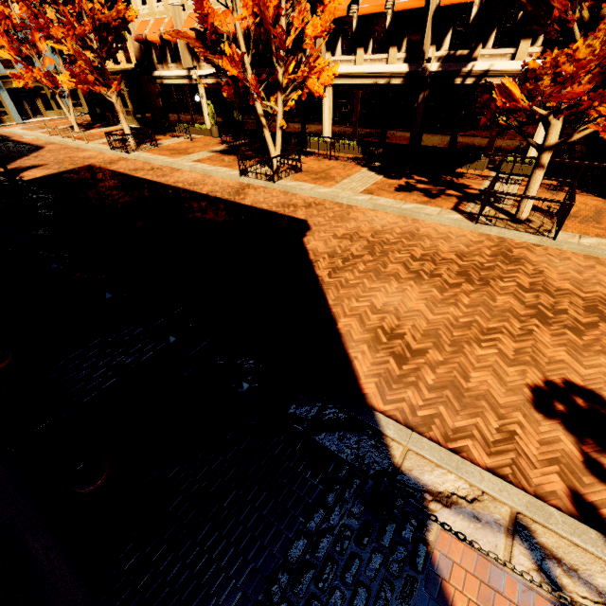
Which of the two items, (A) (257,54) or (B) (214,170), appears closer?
(B) (214,170)

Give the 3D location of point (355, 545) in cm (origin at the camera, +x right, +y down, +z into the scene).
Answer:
(56, 261, 325)

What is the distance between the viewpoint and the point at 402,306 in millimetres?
6527

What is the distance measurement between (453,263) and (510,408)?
418 cm

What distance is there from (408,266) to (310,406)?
480 cm

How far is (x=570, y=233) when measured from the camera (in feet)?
27.9

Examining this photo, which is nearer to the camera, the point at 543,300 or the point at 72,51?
the point at 543,300

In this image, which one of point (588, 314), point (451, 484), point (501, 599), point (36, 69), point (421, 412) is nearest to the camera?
point (501, 599)

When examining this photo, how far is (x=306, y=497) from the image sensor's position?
3.64m

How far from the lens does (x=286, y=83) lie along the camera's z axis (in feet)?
36.2

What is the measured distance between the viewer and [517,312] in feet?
20.5

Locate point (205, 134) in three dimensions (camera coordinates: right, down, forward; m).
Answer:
(-6.93, -12.00, 21.64)

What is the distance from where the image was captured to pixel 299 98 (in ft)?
55.9

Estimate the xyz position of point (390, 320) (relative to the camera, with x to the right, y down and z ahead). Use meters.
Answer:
(1.79, 0.36, 6.19)

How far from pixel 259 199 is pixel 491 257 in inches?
324

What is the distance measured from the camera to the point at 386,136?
1548 centimetres

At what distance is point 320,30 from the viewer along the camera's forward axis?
32.1 ft

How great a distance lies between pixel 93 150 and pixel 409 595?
85.4ft

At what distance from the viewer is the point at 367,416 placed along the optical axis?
4.40 meters

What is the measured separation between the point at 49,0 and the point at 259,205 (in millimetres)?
14922

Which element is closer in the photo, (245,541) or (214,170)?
(245,541)

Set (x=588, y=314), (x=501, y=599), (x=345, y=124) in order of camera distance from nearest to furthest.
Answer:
(x=501, y=599) < (x=588, y=314) < (x=345, y=124)

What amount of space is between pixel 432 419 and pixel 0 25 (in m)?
31.5
